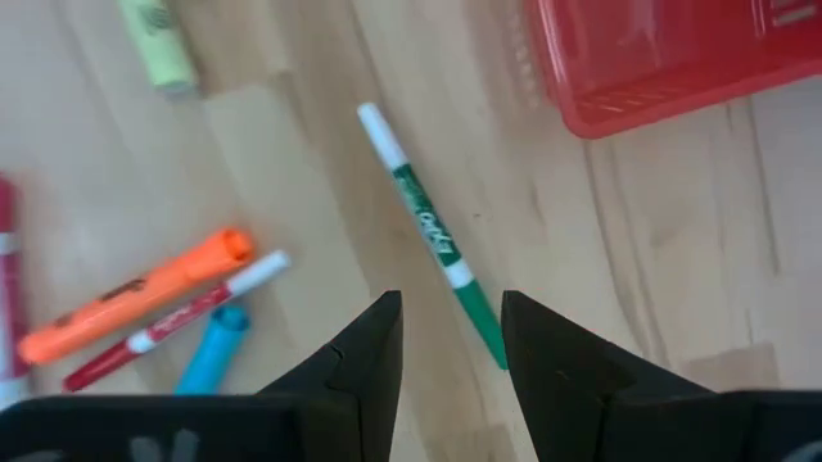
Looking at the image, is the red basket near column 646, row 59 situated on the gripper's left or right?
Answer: right
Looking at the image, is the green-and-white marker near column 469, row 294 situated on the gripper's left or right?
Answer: right
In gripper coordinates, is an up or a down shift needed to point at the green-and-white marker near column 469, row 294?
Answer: down
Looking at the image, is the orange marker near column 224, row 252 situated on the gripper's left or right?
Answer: left
